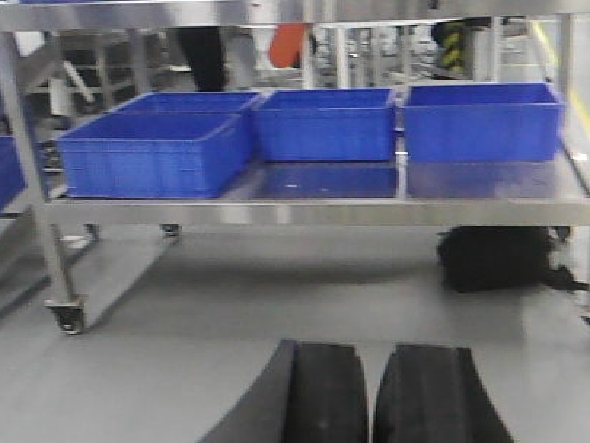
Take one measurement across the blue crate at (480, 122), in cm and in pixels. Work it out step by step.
Actual span ≈ 41.4 cm
Endpoints: (404, 123), (558, 121)
Apparent span = √((558 - 404)² + (123 - 121)²) = 154 px
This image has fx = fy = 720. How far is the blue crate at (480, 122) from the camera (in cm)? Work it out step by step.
Depth = focal length × actual span / apparent span = 720 × 41.4 / 154 = 193.6 cm
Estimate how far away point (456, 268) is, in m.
2.193
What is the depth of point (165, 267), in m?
2.467
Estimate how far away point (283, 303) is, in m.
2.196
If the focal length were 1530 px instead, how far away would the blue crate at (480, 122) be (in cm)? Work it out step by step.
Depth = focal length × actual span / apparent span = 1530 × 41.4 / 154 = 411.3 cm
